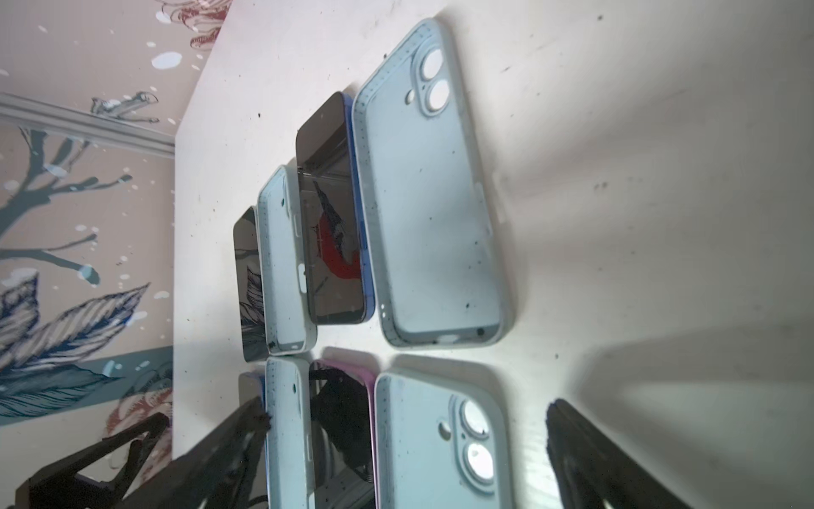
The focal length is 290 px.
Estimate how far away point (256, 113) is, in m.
0.326
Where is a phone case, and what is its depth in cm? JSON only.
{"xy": [439, 281], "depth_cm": 14.6}
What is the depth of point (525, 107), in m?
0.119
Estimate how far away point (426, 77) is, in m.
0.155
